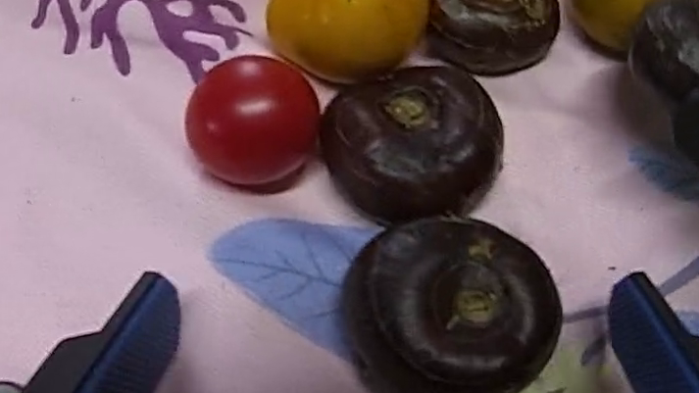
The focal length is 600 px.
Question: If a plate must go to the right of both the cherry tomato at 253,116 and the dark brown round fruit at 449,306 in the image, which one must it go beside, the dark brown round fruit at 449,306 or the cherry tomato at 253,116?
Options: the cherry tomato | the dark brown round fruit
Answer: the dark brown round fruit

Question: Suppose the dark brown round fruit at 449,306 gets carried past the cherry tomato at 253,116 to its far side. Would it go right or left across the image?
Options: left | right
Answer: left

